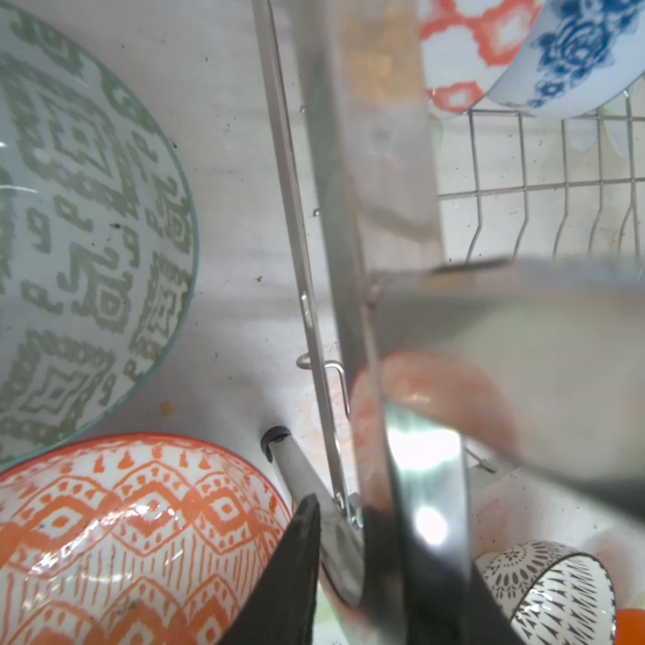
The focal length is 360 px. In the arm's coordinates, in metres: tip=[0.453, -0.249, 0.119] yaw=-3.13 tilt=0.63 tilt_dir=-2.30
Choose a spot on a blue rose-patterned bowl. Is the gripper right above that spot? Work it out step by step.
Blue rose-patterned bowl: pixel (582, 52)
Spot straight below the gripper: (276, 413)
Gap right in the picture ≈ 0.086 m
Gap up in the picture ≈ 0.135 m
Picture right, in the arm's axes = (cos(yaw), sin(yaw)) = (cos(-3.13), sin(-3.13)) = (-1.000, -0.012)
Picture up, in the arm's axes = (-sin(yaw), cos(yaw)) = (0.012, -1.000)
Move = gap right × picture right + gap up × picture up = 0.086 × (-1.000, -0.012) + 0.135 × (0.012, -1.000) = (-0.084, -0.136) m
New position = tip + move = (0.453, -0.249) + (-0.084, -0.136) = (0.369, -0.385) m
Distance to move = √((-0.084)² + (-0.136)²) = 0.160 m
Lined up (within 0.02 m)? 0.160 ≥ 0.02, so no
